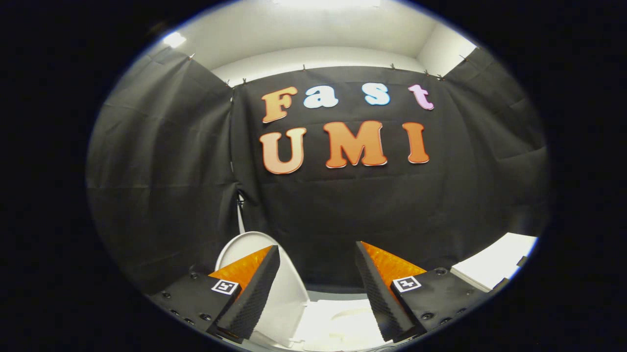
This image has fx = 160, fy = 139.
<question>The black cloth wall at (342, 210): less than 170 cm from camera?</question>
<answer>Yes.</answer>
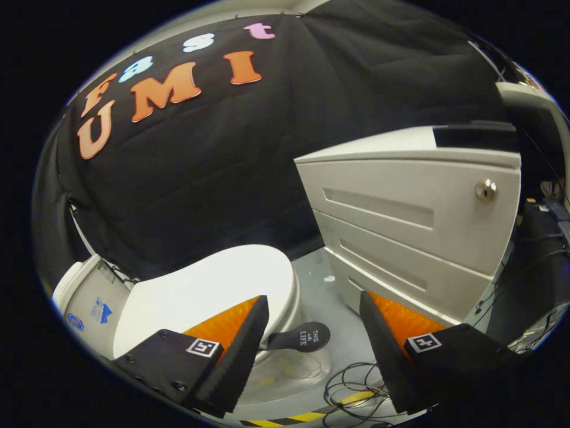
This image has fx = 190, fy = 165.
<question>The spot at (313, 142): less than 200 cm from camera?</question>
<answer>Yes.</answer>
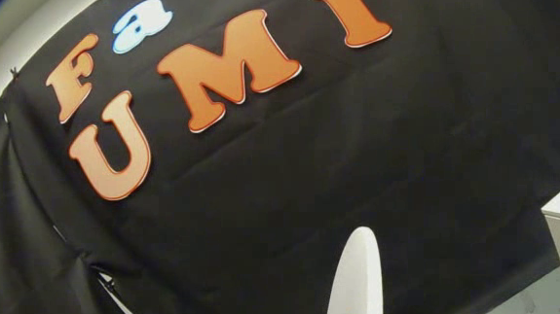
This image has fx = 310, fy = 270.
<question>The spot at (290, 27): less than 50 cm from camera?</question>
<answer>No.</answer>
